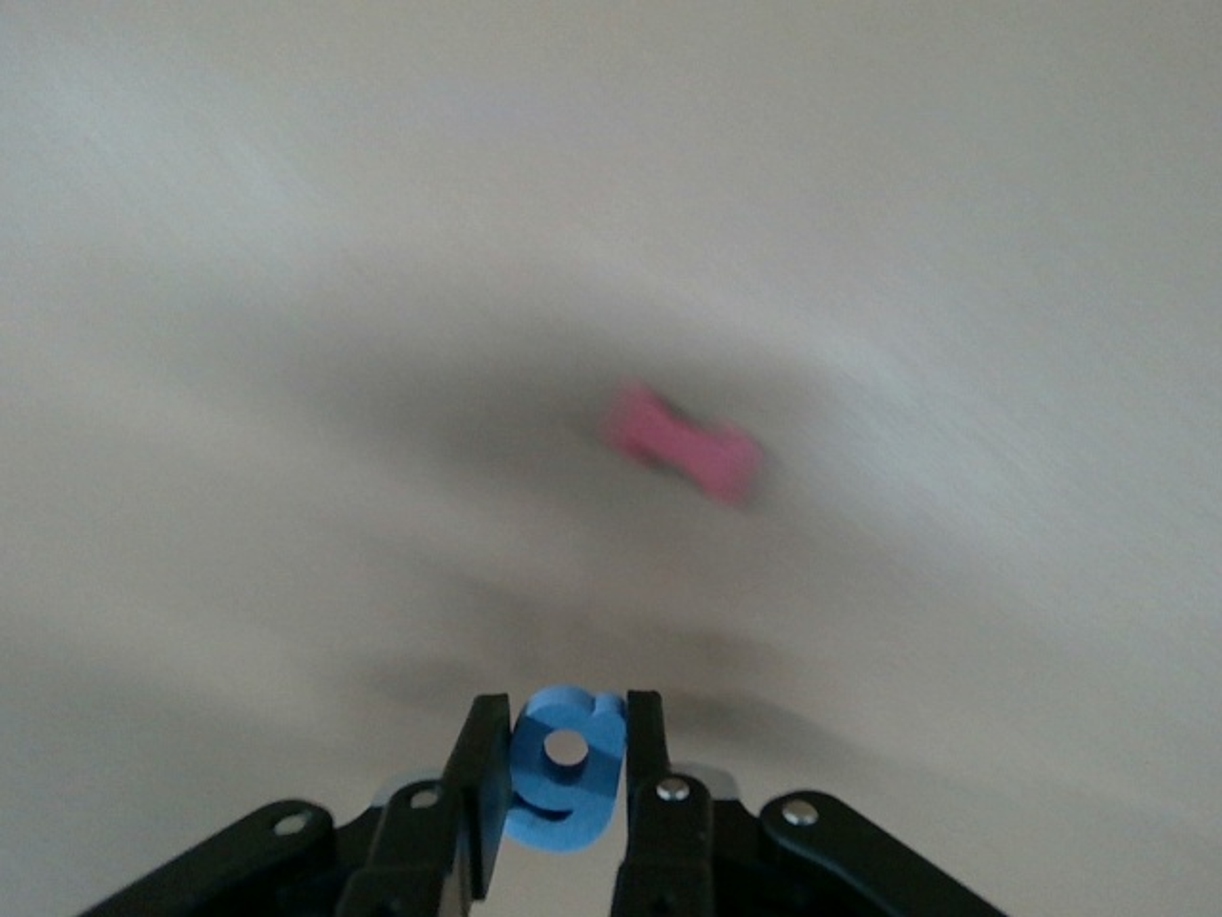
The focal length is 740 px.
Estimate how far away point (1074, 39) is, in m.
0.157
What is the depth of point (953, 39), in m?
0.160
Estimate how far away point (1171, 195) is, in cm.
15.7
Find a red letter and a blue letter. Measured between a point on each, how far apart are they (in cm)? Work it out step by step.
Red letter: pixel (682, 444), depth ~ 17.3 cm
Blue letter: pixel (566, 768), depth ~ 15.3 cm
Difference in the image plane ~ 7.2 cm
Depth difference = 17.3 - 15.3 = 2.0 cm
Straight-line distance = sqrt(difference in the image plane**2 + depth difference**2) = sqrt(7.2**2 + 2.0**2) = 7.5 cm
